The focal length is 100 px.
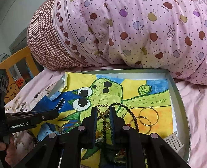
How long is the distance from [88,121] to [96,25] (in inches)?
8.58

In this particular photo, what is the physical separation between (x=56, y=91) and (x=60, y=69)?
212mm

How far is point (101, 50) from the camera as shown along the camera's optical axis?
10.79 inches

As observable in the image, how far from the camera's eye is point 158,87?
0.226m

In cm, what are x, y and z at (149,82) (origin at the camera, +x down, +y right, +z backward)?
(-0.4, 13.0, -24.6)

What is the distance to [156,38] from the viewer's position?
157 mm

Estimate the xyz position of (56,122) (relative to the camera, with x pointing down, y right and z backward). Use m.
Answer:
(0.102, -0.122, -0.213)

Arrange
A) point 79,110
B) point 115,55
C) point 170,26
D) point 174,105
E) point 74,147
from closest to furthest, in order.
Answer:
point 74,147 → point 170,26 → point 174,105 → point 79,110 → point 115,55

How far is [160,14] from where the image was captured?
4.86 inches

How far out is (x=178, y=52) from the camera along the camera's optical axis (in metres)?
0.146

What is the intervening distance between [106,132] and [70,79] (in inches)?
8.54

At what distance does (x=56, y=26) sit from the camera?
0.746 feet

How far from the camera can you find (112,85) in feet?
0.898

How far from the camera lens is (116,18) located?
0.557ft

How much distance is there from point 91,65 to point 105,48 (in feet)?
0.365

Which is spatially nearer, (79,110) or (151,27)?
(151,27)

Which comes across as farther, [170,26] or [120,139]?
[170,26]

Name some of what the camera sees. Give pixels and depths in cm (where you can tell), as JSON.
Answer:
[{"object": "gold-coloured metal link chain", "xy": [103, 112]}, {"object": "shallow silver metal tray", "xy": [178, 98], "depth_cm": 15.5}]
